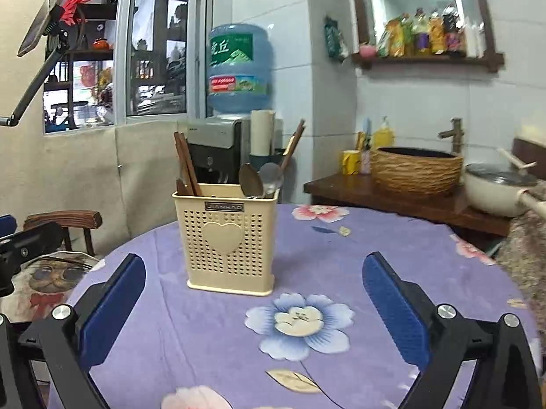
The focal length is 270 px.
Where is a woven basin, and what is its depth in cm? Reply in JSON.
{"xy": [403, 171], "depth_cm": 79.2}
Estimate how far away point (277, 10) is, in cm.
107.2
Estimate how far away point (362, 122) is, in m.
1.296
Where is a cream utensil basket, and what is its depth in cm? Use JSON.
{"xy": [227, 230], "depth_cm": 35.9}
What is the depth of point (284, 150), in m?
1.121
